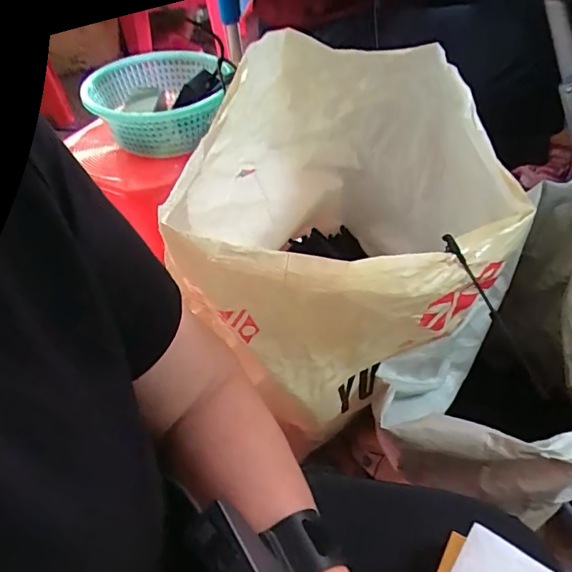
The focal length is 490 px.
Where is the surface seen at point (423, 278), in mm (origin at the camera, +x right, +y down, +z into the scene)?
(113, -6, 405)

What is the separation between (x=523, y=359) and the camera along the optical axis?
789 millimetres

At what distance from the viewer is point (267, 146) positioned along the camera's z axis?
63.9 centimetres

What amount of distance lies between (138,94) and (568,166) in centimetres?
105.8

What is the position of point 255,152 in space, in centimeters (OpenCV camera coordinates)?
(-3.8, -16.8, 62.0)

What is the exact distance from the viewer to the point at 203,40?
2293 mm

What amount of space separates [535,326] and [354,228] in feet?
1.035

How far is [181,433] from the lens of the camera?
32.7 cm

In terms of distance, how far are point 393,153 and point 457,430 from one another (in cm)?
37.1

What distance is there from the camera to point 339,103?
629 millimetres

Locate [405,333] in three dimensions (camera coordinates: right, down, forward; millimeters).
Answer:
(125, 49, 513)

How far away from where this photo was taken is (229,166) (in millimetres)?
592

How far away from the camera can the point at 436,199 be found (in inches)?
25.05

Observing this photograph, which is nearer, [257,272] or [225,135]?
[257,272]

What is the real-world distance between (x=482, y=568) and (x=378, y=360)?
26.2 centimetres

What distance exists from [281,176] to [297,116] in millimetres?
83

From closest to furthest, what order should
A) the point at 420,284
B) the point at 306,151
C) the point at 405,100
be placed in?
the point at 420,284 → the point at 405,100 → the point at 306,151

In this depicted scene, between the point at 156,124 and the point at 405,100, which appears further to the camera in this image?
the point at 156,124

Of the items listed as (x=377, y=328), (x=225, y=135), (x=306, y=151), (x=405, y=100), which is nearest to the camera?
(x=377, y=328)

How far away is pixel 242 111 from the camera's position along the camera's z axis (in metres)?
0.555

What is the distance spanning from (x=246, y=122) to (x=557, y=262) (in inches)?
18.50

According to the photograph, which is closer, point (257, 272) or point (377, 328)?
point (257, 272)

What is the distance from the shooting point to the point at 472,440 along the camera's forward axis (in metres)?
0.466
